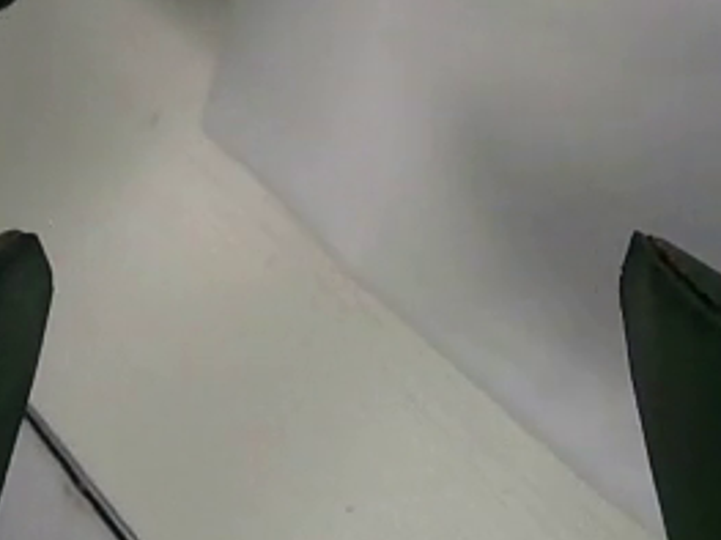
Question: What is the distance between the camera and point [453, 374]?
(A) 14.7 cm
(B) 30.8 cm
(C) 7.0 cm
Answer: B

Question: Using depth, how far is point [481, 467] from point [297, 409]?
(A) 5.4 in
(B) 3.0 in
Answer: B

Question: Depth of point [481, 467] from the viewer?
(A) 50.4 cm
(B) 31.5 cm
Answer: B

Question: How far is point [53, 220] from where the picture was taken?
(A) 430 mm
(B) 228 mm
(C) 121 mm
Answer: A

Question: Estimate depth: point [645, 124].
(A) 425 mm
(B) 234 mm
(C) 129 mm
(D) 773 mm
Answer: B

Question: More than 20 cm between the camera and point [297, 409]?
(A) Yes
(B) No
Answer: A

